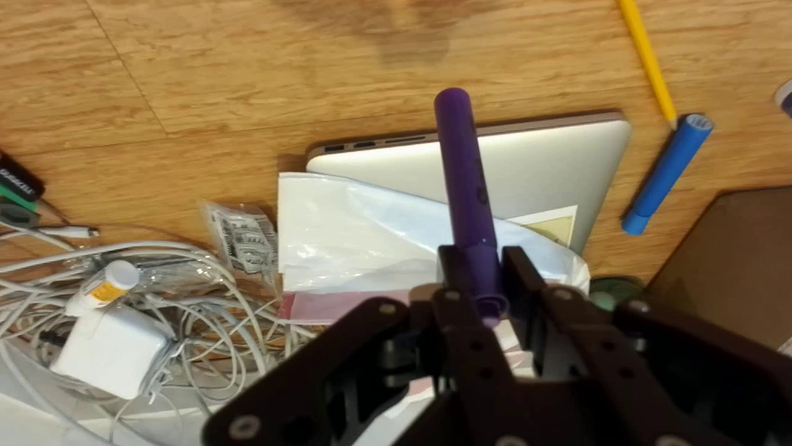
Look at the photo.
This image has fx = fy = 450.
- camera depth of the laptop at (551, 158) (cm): 31.4
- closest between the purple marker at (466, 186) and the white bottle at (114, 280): purple marker
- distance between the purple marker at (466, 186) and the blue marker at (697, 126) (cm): 22.3
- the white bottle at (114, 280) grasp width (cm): 2.4
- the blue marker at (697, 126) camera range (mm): 306
